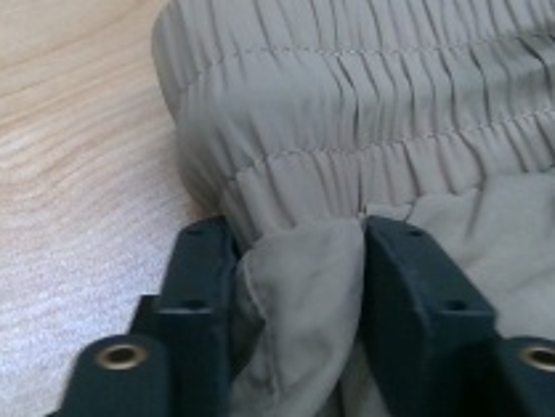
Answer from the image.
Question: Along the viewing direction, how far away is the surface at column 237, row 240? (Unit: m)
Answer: Around 0.098 m.

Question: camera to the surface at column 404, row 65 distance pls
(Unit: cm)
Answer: Around 13.1 cm.

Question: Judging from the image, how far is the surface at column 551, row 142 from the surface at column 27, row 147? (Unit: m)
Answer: Around 0.115 m.

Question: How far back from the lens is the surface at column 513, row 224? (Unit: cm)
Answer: Around 11.4 cm.

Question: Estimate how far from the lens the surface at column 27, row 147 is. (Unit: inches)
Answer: Around 4.9 in.

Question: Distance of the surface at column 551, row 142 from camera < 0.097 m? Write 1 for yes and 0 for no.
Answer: 0

